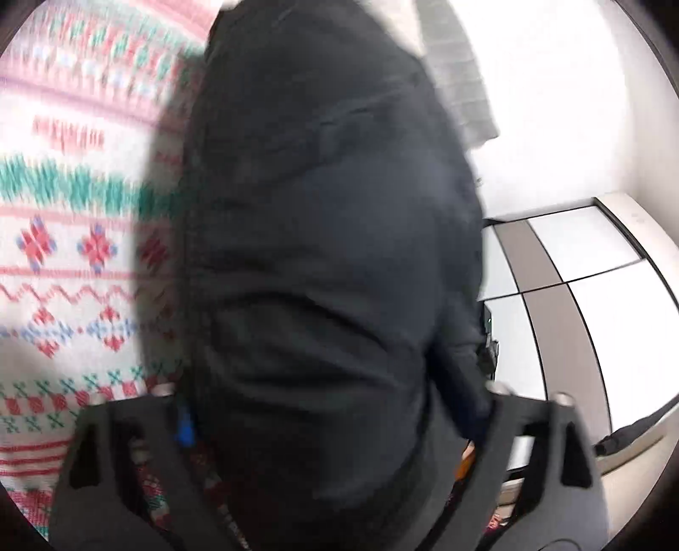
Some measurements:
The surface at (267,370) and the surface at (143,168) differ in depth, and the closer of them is the surface at (267,370).
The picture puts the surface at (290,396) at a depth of 61mm.
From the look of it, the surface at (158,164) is 103mm from the camera.
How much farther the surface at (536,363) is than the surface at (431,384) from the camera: 946mm.
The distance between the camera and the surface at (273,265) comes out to 64mm.
